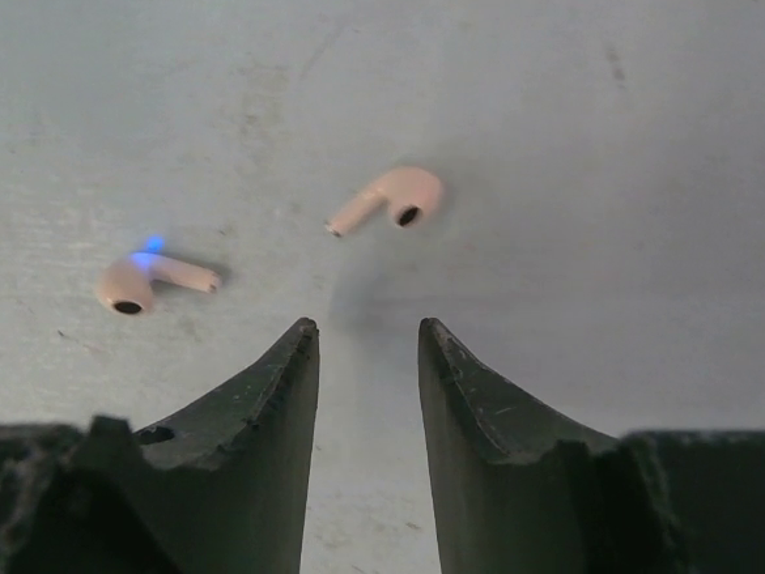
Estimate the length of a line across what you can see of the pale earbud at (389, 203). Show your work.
Real size ≈ 3.1 cm
Opposite edges: (332, 233), (438, 179)
Size in the image = √((438 - 332)² + (233 - 179)²) = 119 px
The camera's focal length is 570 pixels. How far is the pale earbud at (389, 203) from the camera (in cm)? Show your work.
Depth = focal length · real size / size in the image = 570 · 3.1 / 119 = 14.8 cm
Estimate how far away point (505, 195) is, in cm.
15.5
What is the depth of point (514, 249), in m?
0.159
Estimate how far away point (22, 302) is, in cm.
15.8
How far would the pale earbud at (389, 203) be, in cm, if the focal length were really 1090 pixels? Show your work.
Depth = focal length · real size / size in the image = 1090 · 3.1 / 119 = 28.4 cm
